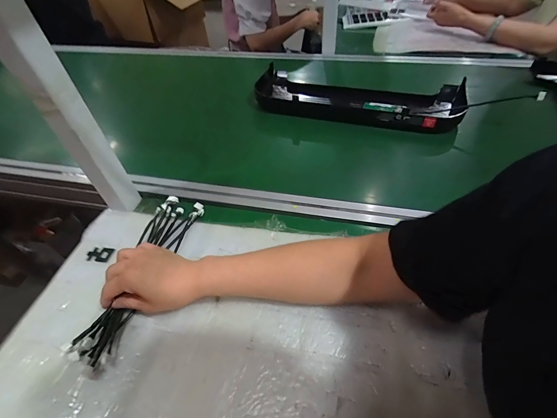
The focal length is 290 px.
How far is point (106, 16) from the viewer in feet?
5.801

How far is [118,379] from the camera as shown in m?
0.333

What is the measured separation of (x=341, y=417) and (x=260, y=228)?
27.0cm

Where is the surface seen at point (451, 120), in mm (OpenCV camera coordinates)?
(359, -184, 603)

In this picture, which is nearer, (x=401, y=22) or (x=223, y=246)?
(x=223, y=246)

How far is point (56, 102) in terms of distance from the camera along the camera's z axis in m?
0.370

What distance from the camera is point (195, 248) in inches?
17.86

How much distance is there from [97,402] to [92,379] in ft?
0.087

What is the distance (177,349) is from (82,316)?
14.5 cm

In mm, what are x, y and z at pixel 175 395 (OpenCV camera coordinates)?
(-111, 202, 317)

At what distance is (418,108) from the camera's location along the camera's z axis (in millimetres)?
679

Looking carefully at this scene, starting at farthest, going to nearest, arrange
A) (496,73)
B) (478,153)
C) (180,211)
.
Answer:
(496,73) → (478,153) → (180,211)

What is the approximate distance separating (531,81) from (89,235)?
3.409ft

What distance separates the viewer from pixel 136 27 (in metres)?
1.770

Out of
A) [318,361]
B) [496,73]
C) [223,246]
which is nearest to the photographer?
[318,361]

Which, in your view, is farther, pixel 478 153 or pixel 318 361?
pixel 478 153

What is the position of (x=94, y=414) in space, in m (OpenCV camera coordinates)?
(-0.194, 0.218, 0.311)

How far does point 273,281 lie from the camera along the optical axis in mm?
344

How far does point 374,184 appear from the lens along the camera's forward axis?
668 mm

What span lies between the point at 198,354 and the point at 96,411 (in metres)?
0.113

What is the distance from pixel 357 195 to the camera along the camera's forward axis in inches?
27.53

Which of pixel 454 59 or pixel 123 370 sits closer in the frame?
pixel 123 370

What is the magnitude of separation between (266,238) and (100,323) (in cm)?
24.2
